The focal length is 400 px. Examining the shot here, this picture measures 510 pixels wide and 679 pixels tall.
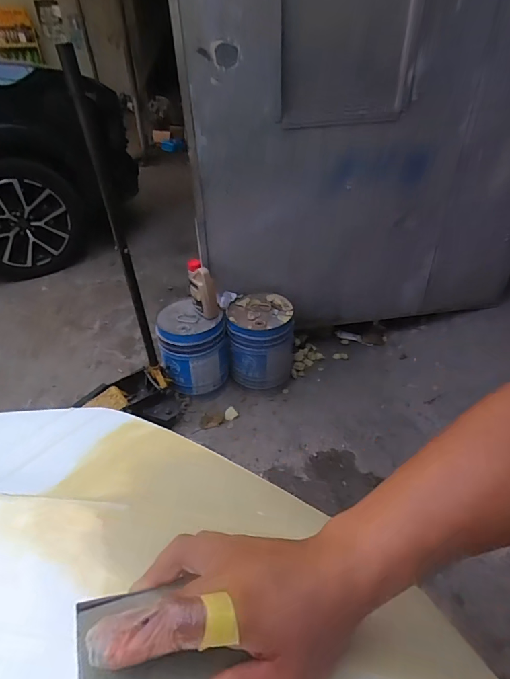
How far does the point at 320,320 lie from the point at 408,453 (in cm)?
67.7

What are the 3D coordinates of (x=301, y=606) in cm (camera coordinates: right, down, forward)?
(2.6, 15.2, 22.7)

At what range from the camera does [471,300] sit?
79.46 inches

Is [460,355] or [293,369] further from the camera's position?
[460,355]

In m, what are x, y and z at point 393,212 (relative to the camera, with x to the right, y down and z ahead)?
(0.582, -0.537, 1.685)

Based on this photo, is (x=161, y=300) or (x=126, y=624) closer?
(x=126, y=624)

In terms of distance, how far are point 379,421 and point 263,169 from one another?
40.69 inches

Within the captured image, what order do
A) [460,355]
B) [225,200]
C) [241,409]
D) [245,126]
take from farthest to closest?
[460,355] → [241,409] → [225,200] → [245,126]

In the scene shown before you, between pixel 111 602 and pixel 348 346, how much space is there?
5.753 feet

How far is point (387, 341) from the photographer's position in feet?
6.559

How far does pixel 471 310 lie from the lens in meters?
2.025

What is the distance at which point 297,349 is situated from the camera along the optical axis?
1.840m

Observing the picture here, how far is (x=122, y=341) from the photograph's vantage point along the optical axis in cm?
193.9

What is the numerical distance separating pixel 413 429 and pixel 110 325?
1.556 meters

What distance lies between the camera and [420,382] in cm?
196.5

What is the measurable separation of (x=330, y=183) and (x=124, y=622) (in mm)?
1530

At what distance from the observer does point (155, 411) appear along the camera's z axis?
4.829 feet

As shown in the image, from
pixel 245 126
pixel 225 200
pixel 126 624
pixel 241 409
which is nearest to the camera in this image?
pixel 126 624

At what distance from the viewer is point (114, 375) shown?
1.770 meters

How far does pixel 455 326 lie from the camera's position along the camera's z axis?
2018 mm

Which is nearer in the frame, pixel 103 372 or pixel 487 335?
pixel 103 372

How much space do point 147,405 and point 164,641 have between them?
4.302 ft

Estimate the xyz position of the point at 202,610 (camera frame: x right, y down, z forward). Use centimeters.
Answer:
(-2.8, 14.6, 21.6)
